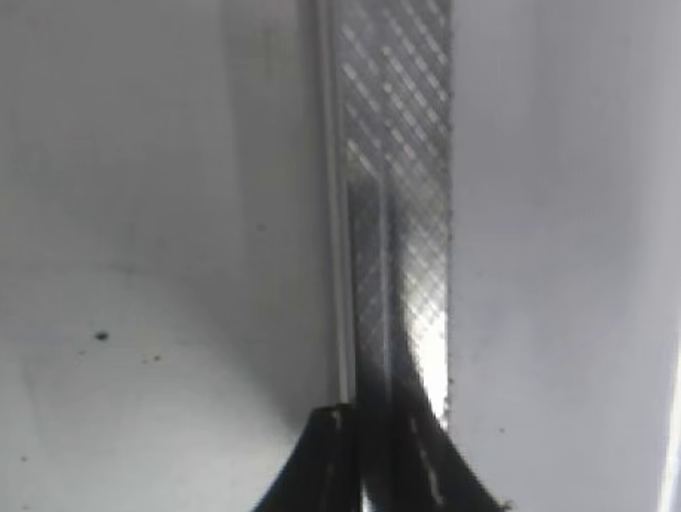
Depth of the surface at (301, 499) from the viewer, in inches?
3.5 inches
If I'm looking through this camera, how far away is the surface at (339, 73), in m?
0.103 metres
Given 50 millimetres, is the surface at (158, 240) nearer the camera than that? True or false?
false
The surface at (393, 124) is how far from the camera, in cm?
10.5 centimetres
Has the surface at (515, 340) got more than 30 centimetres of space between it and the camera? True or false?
false
